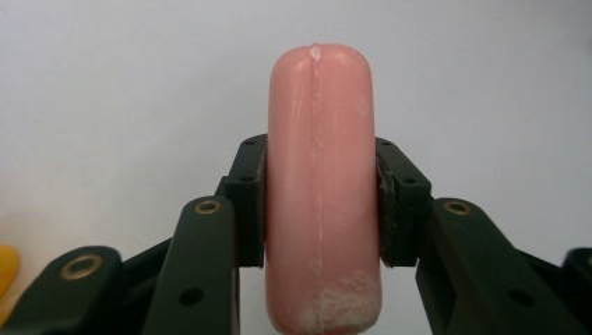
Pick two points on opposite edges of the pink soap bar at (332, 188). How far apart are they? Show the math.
Actual size ≈ 3.2 cm
Edge pixels: (266, 191), (375, 187)
Size in pixels = √((375 - 266)² + (191 - 187)²) = 109 px
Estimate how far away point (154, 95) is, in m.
0.23
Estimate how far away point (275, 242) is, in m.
0.09
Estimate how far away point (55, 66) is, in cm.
23.2
